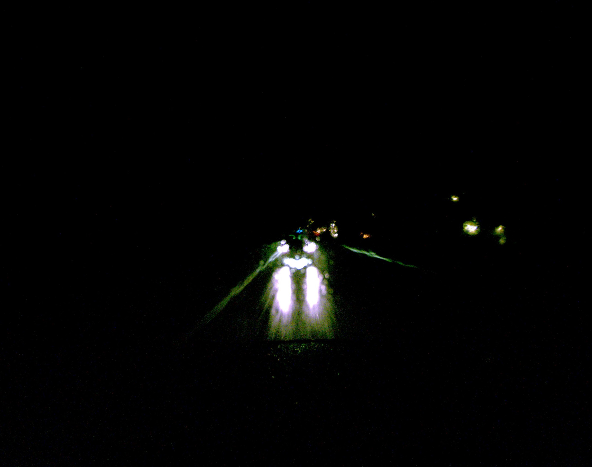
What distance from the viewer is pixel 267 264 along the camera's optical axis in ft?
36.1

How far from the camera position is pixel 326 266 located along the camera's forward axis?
10226 millimetres

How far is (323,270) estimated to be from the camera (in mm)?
9174

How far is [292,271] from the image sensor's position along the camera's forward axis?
35.1 ft

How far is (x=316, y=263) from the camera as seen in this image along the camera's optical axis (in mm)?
11345

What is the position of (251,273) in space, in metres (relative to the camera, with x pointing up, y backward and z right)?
(-1.49, -8.15, -1.79)

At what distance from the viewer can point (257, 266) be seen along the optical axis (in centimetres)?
995

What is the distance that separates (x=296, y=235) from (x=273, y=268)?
2.85 meters

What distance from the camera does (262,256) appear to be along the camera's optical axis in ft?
43.9

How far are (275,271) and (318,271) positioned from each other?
1918 mm

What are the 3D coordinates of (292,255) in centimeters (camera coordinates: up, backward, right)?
(-103, -1065, -25)

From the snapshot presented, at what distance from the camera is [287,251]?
1107cm

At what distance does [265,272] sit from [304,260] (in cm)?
239

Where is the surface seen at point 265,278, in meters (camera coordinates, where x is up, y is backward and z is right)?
(-1.63, -7.87, -1.22)

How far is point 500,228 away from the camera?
7044 cm
